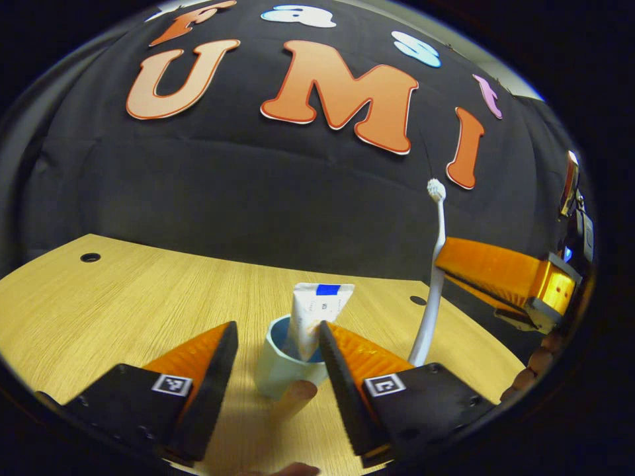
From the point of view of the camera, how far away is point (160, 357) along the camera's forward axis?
70mm

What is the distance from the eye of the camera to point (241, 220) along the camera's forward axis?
0.494 metres

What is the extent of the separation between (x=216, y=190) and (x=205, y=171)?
6.1cm

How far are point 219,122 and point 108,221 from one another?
453mm

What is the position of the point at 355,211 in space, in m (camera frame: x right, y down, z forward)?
(0.102, -0.078, 0.552)

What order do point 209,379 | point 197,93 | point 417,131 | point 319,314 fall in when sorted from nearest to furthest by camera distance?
1. point 209,379
2. point 319,314
3. point 197,93
4. point 417,131

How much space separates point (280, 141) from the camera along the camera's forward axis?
436mm

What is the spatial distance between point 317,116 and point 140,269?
1.893ft

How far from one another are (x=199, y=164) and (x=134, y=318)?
0.398 metres

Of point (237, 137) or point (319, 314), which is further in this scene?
point (237, 137)

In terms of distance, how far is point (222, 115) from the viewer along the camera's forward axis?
376mm

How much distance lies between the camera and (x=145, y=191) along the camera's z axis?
15.58 inches

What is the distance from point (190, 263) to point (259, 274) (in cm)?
18.1

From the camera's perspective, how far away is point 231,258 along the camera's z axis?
1.731ft

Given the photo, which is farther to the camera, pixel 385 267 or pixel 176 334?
pixel 385 267

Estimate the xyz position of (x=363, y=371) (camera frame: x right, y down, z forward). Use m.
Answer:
(0.026, 0.071, 0.081)

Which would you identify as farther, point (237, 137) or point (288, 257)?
point (288, 257)

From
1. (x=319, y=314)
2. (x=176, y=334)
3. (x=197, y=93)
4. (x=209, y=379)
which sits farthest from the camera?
(x=197, y=93)

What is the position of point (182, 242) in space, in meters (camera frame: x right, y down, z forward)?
(-0.355, 0.011, 0.477)

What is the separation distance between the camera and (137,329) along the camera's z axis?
199 millimetres

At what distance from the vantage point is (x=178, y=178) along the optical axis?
16.21 inches

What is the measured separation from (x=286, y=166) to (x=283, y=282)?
12.50 inches

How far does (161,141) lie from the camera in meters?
0.359
